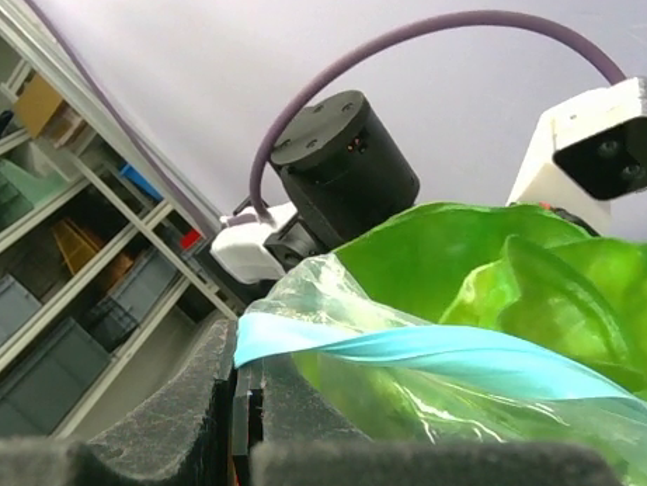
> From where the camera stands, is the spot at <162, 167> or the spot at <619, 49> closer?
the spot at <619, 49>
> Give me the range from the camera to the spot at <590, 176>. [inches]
10.6 inches
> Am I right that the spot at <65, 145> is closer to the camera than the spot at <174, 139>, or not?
no
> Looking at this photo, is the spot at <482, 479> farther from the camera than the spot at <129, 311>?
no
